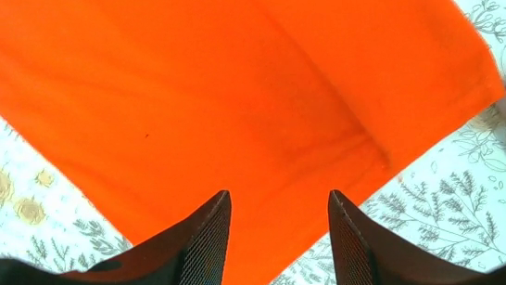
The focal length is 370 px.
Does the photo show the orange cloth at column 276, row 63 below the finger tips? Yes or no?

No.

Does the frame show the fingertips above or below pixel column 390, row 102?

Below.

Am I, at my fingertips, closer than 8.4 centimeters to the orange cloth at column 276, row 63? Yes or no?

No.

